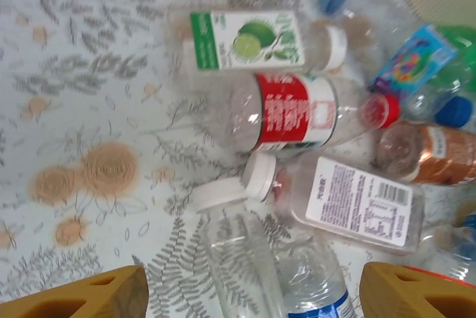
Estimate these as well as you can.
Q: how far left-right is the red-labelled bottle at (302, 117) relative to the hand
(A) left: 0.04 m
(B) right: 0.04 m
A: B
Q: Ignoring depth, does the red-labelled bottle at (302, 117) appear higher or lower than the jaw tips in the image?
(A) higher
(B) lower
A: A
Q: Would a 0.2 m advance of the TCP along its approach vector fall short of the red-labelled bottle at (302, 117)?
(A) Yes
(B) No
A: B
